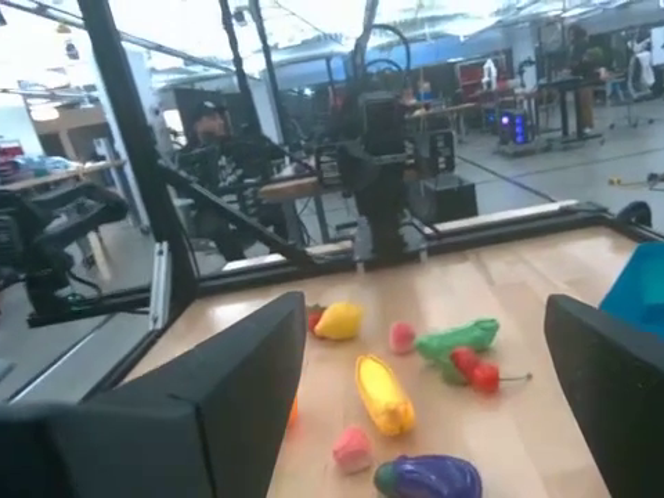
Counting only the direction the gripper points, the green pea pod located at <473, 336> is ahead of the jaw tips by 11.8 in.
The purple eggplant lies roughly 8.8 in from the fingertips.
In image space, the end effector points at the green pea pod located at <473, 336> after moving down.
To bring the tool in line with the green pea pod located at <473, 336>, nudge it right.
